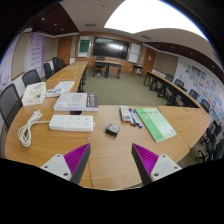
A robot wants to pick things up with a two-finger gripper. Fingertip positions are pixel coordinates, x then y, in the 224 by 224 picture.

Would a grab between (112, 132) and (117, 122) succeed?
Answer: No

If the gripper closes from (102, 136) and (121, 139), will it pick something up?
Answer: No

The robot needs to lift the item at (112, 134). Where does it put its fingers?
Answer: [[103, 130], [121, 132]]

